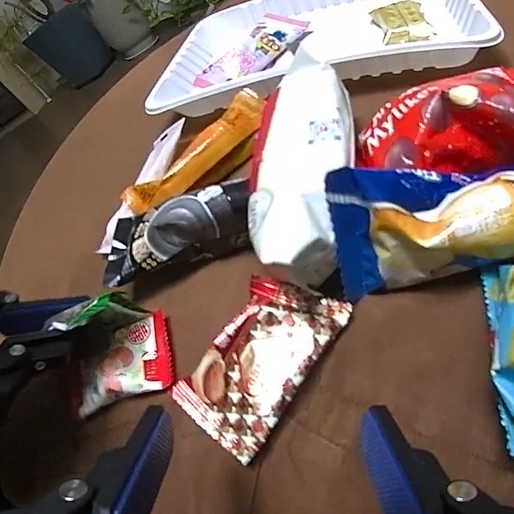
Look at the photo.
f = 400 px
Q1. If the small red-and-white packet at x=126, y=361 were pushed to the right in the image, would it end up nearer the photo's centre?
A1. Yes

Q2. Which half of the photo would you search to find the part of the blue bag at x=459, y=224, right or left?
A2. Right

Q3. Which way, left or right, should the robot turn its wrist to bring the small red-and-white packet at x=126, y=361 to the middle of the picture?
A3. Left

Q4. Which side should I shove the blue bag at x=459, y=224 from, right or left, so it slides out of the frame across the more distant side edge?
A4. Right

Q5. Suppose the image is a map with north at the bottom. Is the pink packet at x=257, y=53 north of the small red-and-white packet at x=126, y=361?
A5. No

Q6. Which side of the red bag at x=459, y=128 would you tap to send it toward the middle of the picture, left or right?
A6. Right

